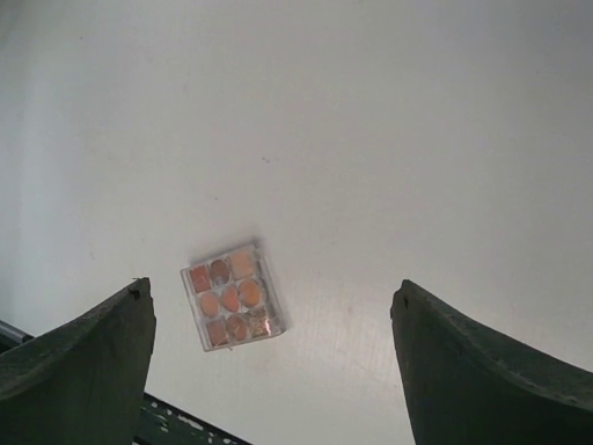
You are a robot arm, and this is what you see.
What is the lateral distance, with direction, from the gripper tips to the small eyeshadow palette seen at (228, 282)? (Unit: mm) left by 34
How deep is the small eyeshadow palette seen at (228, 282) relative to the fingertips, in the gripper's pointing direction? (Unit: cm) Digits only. 11.6
